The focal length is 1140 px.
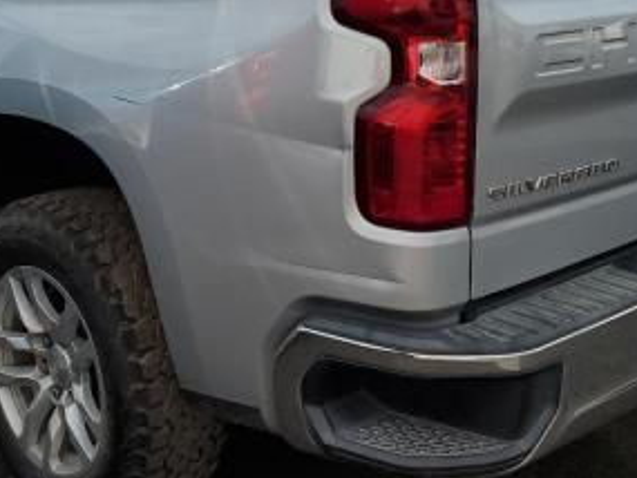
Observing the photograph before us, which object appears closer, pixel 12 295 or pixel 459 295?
pixel 459 295

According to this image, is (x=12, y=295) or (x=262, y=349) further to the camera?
(x=12, y=295)

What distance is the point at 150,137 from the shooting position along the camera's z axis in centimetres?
225

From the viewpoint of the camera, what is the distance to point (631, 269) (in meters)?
2.43

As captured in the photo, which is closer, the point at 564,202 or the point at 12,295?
the point at 564,202

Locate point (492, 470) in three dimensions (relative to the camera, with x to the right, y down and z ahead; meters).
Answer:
(0.30, 0.39, 2.05)

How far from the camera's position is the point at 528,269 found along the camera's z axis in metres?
2.16

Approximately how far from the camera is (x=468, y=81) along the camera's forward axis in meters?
1.96

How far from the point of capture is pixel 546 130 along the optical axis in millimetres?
2125

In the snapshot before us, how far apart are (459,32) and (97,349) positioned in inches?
42.3

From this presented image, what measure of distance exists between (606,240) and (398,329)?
0.55 meters

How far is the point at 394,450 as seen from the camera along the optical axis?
2073mm

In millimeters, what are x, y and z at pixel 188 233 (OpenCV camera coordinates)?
(-254, -11, 2234)

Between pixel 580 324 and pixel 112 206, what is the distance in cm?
105

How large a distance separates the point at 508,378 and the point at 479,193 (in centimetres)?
32

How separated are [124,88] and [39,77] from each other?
0.31 meters

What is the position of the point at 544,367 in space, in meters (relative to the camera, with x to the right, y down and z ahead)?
(0.38, 0.21, 2.01)

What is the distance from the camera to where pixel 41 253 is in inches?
100

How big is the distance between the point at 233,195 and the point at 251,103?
0.61 feet

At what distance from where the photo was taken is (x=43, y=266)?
2569mm

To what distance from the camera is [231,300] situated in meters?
2.21
